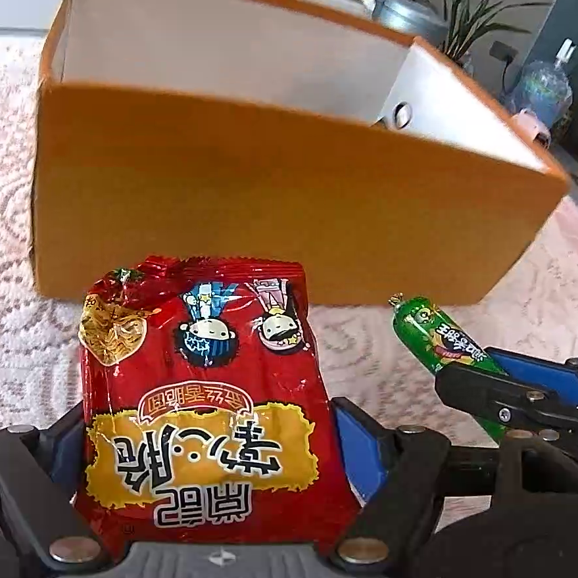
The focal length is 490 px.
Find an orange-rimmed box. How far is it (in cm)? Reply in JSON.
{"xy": [206, 116], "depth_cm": 16.9}
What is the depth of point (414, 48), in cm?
36.8
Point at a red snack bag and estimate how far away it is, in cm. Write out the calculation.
Location: (213, 440)
Edge pixels: (84, 407), (327, 401)
Size in the image = √((327 − 84)² + (407 − 401)²) = 243 px
Physical size ≈ 6.7 cm
Distance from the camera = focal length × physical size / size in the image = 490 × 6.7 / 243 = 13.5 cm
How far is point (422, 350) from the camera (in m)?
0.192
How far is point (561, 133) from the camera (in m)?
2.198
